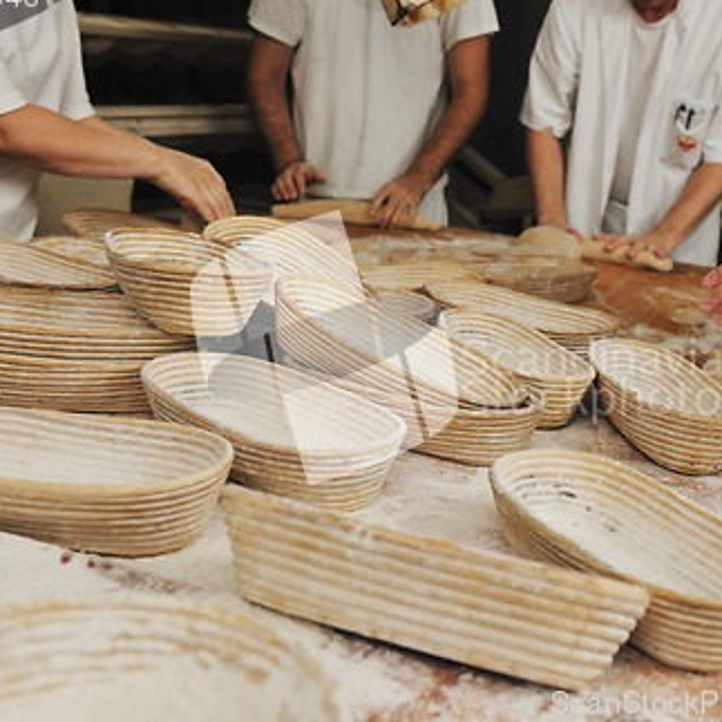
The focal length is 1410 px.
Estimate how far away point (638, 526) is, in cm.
125.9
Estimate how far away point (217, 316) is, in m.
1.366
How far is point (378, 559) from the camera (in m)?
1.088
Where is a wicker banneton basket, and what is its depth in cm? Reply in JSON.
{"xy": [428, 593], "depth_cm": 108.8}
